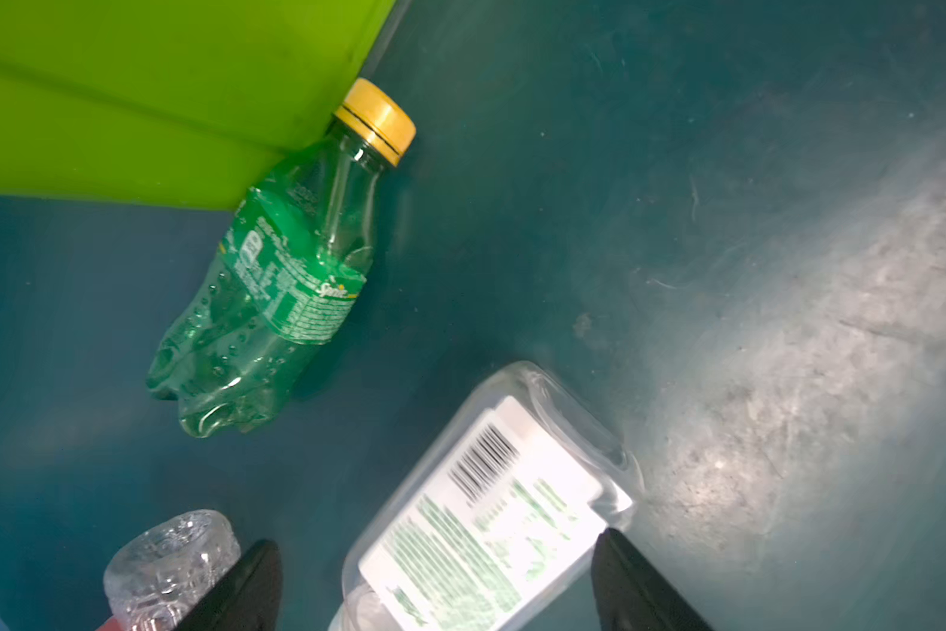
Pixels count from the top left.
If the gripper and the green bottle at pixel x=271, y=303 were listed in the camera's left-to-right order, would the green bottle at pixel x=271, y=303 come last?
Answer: No
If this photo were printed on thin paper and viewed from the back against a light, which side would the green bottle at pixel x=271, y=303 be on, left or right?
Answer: Right
